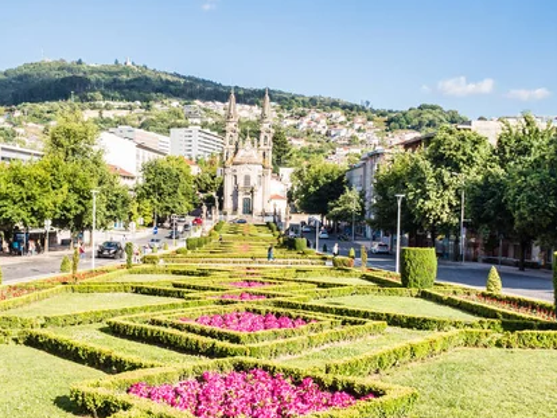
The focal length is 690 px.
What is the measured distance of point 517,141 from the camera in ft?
173

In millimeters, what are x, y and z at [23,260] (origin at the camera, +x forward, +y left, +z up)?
(46587, 17478, -3500)

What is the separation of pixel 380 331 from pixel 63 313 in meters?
9.27

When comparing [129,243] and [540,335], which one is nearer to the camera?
[540,335]

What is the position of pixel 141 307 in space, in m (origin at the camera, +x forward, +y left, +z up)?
(20.19, 4.04, -2.91)

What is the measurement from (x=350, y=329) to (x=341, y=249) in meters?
55.0

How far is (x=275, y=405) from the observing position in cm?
1015

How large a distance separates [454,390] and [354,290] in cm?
1530

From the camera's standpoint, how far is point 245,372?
1257 cm

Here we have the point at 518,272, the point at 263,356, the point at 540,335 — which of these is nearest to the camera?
the point at 263,356

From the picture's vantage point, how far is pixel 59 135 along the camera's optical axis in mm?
67606

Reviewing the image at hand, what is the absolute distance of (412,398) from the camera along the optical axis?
10577 millimetres

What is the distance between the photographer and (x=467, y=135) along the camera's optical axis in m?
56.1

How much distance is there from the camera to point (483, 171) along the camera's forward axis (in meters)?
53.0

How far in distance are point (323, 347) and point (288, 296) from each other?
737cm

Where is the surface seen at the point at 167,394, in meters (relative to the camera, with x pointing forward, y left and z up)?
(10.64, 1.74, -2.91)

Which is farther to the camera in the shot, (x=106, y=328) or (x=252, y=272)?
(x=252, y=272)

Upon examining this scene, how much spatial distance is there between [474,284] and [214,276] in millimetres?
13389

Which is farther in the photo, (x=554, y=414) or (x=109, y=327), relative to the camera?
(x=109, y=327)

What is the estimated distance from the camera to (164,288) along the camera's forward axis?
25.9 m

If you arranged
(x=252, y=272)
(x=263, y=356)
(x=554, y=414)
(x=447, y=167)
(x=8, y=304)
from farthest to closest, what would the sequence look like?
(x=447, y=167)
(x=252, y=272)
(x=8, y=304)
(x=263, y=356)
(x=554, y=414)

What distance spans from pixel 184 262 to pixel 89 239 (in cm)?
3582

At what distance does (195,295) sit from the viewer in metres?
23.6
